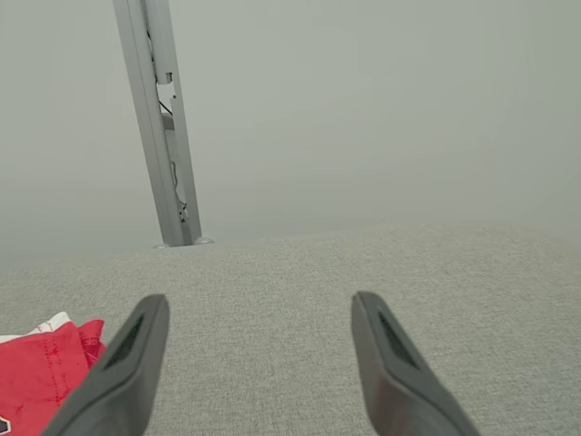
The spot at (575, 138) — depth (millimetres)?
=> 771 mm
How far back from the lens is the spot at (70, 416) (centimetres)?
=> 6.6 cm
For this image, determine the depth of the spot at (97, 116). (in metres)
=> 0.660 m
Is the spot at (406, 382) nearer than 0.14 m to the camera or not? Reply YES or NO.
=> YES
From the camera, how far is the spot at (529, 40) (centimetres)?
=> 70.6 cm
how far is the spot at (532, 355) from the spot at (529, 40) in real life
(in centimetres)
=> 58.0 cm
